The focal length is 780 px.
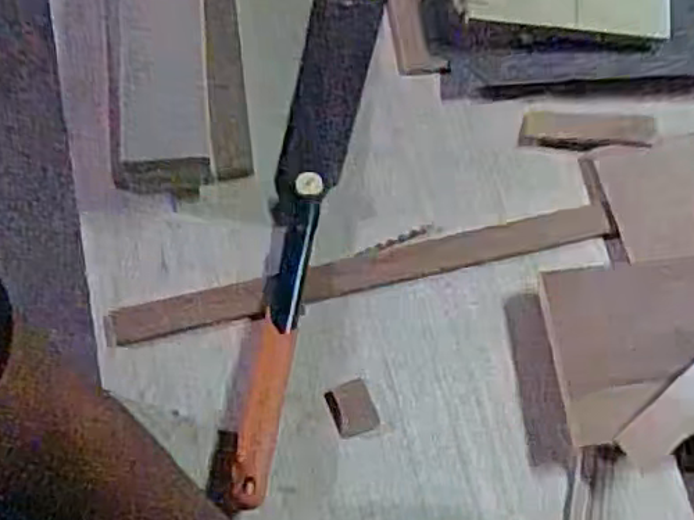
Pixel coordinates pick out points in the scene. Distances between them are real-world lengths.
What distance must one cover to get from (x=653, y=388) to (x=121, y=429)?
45.7 cm

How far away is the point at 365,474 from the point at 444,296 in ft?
0.588

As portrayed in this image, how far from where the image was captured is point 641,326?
678 mm

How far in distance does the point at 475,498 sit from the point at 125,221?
407 mm

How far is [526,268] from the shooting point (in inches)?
28.29

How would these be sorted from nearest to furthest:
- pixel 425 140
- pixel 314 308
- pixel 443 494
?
pixel 443 494, pixel 314 308, pixel 425 140

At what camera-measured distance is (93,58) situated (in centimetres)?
76.8

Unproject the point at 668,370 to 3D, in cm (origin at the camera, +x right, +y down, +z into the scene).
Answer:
(27.2, 9.4, 66.1)

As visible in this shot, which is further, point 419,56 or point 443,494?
point 419,56

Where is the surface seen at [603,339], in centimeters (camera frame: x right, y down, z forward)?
(22.2, 6.9, 67.9)

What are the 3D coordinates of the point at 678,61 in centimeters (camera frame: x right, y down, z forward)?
(32.8, -19.5, 79.9)

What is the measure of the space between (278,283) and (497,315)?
0.201 metres

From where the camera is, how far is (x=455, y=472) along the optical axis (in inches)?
25.47

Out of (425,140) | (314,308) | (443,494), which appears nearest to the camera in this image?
(443,494)

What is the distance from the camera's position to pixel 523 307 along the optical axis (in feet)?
2.308

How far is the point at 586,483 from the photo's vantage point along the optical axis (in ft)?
2.119

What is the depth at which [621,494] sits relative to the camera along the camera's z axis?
25.37 inches

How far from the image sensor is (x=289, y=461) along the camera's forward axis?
64.0 centimetres

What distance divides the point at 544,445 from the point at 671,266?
198 mm

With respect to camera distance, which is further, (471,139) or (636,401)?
(471,139)

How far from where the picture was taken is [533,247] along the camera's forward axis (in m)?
0.732

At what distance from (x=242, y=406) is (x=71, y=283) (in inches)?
7.87

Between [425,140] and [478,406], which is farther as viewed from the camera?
[425,140]
